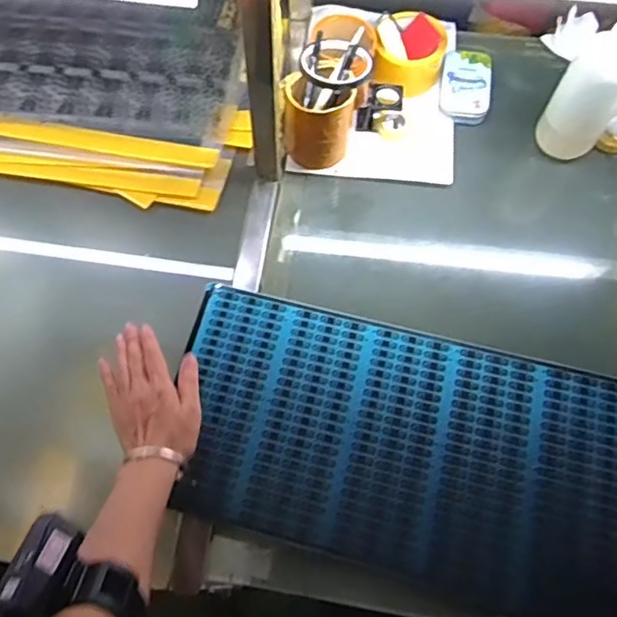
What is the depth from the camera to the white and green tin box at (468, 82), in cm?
77.4
